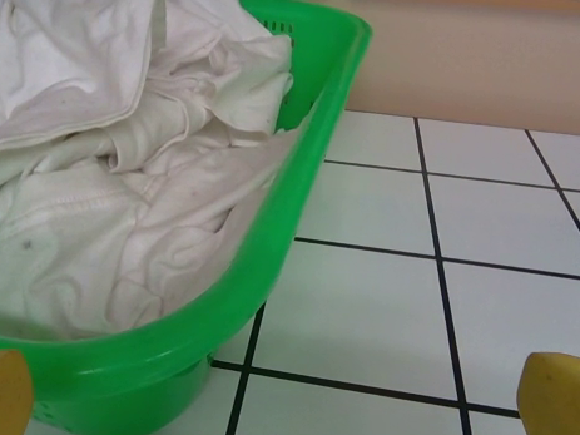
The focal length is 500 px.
How far laterally do the gripper fingers have to travel to be aligned with the green basket at 119,375 in mm? Answer in JSON. Use signs: + is right.
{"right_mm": -38}
What is the forward (approach-axis) distance from the jaw tips to the green basket at 119,375 in mm? Answer in JSON.
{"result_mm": 21}
